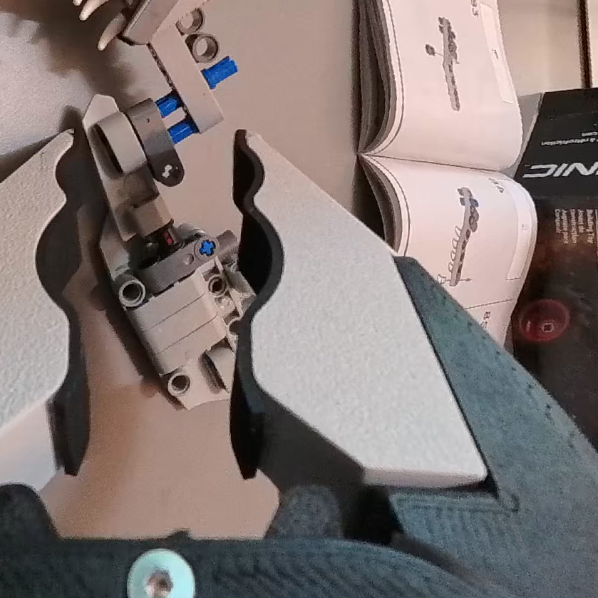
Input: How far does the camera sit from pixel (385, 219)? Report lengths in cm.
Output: Maybe 23.9 cm.
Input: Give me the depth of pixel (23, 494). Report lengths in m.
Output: Pixel (23, 494) sits about 0.059 m away.
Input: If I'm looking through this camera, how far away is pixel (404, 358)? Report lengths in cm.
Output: Its depth is about 8.4 cm.
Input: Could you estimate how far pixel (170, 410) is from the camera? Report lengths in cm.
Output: Roughly 17.9 cm.
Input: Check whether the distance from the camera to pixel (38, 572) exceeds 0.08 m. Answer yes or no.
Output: no
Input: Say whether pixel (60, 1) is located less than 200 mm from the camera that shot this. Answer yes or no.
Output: yes
